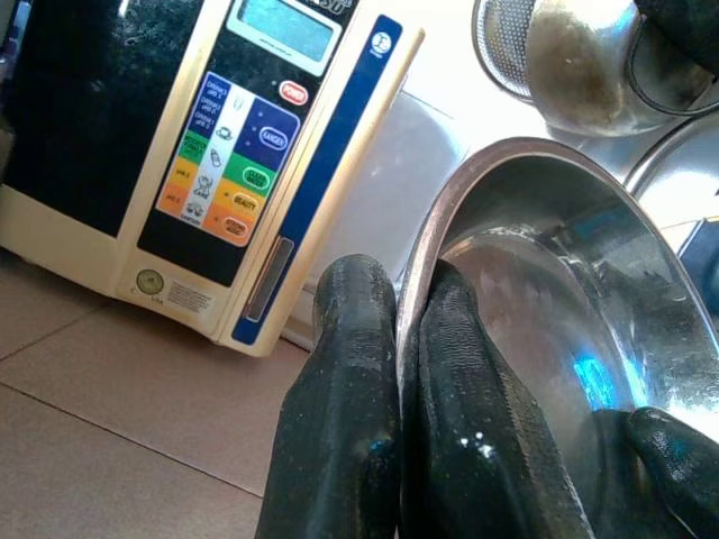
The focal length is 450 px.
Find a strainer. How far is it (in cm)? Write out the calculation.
Pixel: (504, 45)
Endpoints: (478, 49), (525, 51)
Span in the image = sqrt((525 - 478)^2 + (51 - 49)^2) = 47 px
True span ≈ 4.7 cm
Distance from the camera = focal length * true span / span in the image = 450 * 4.7 / 47 = 45.0 cm
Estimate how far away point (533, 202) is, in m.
0.158
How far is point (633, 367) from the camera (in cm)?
18.4
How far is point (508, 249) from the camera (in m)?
0.164
